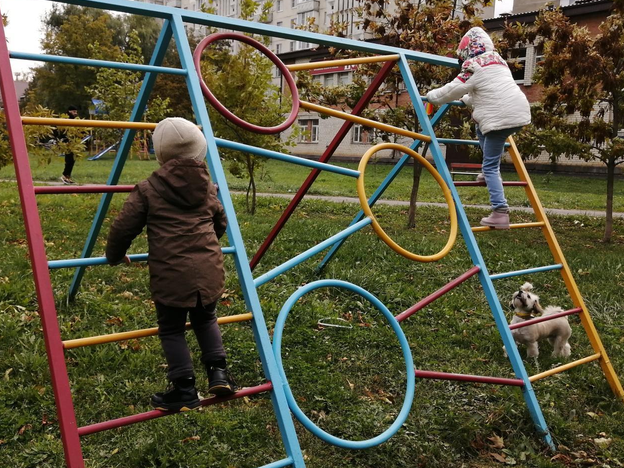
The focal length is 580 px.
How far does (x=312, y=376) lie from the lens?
133 inches

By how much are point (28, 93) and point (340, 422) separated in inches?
255

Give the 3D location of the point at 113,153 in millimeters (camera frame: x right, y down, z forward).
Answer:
(-8961, -3643, 25794)

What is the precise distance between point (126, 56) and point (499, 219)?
7.90 metres

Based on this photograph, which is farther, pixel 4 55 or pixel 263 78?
pixel 263 78

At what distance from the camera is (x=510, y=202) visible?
35.6 feet

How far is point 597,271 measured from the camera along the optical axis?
5.79m

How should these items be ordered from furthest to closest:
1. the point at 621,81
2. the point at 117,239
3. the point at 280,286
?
1. the point at 621,81
2. the point at 280,286
3. the point at 117,239

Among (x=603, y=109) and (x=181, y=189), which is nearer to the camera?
(x=181, y=189)

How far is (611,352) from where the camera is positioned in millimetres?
4118

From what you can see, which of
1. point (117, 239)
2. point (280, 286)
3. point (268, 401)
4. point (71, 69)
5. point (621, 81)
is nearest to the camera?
point (117, 239)

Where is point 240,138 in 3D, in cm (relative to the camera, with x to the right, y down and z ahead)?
(-104, -138, 835)

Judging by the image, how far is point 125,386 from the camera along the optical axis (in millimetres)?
3075

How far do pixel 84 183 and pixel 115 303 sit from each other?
866 centimetres

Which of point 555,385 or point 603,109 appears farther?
point 603,109

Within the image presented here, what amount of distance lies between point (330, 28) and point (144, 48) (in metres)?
27.4

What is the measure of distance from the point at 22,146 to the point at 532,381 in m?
2.79

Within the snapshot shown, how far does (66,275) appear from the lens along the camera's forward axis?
15.0 ft

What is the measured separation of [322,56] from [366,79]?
1655 centimetres

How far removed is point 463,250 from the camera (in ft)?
20.7

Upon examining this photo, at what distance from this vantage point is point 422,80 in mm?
7896

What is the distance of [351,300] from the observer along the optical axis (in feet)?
15.3

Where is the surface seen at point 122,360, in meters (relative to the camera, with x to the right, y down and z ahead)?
(-1.11, 0.74, 3.34)
